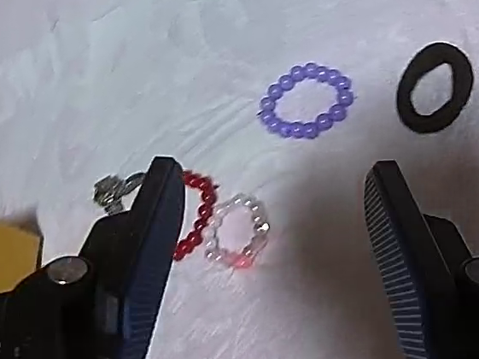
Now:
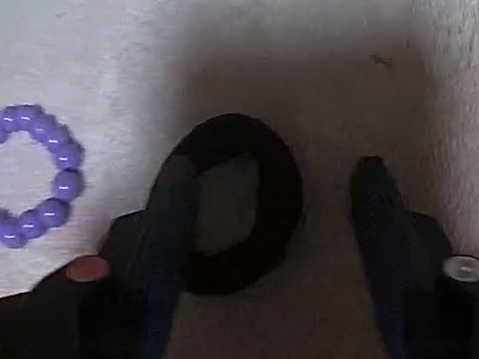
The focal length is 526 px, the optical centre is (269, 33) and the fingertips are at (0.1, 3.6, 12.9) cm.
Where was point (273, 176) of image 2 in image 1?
[459, 68]
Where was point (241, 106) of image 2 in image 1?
[440, 38]
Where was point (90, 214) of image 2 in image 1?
[357, 112]
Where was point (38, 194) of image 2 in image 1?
[325, 107]
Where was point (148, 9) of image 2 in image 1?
[377, 5]
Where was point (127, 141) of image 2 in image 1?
[376, 71]
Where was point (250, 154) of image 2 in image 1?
[446, 63]
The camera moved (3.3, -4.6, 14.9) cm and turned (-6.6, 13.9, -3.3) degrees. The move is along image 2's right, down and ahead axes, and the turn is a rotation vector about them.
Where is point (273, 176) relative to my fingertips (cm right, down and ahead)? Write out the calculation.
In image 1: (459, 68)
Lens distortion: small
With the camera's turn undone = (459, 68) rotated by (6.6, -13.9, 3.3) degrees = (323, 14)
Shift in y = 14 - 176 = -162 px
Pixels from centre = 14 - 33 = -19 px
Depth = (focal length · move down - pixels from centre · move ahead) / shift = (526 · (-4.6) - (-19) · 14.9) / (-162) = (-2419.6 - (-283.1)) / (-162) = -2136.5 / (-162) = 13.2 cm
Right of the camera = (x - centre x) · depth / focal length = (273 - 269) · 13.2 / 526 = 0.1 cm
Down from the camera = (y - centre y) · depth / focal length = (176 - 33) · 13.2 / 526 = 3.6 cm
Offset = (right, down, depth) - fingertips = (0.1, 3.6, 13.2) - (0.1, 3.6, 12.9) = (0.0, 0.0, 0.3) cm
Between the fingers? yes
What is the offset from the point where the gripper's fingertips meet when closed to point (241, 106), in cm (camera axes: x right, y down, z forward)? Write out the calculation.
In image 1: (440, 38)
Lens distortion: small
With the camera's turn undone = (440, 38) rotated by (6.6, -13.9, 3.3) degrees = (308, -16)
Shift in y = -16 - 106 = -122 px
Pixels from centre = -16 - 33 = -49 px
Depth = (focal length · move down - pixels from centre · move ahead) / shift = (526 · (-4.6) - (-49) · 14.9) / (-122) = (-2419.6 - (-730.1)) / (-122) = -1689.5 / (-122) = 13.8 cm
Right of the camera = (x - centre x) · depth / focal length = (241 - 269) · 13.8 / 526 = -0.7 cm
Down from the camera = (y - centre y) · depth / focal length = (106 - 33) · 13.8 / 526 = 1.9 cm
Offset = (right, down, depth) - fingertips = (-0.7, 1.9, 13.8) - (0.1, 3.6, 12.9) = (-0.8, -1.7, 0.9) cm
Between the fingers? maybe
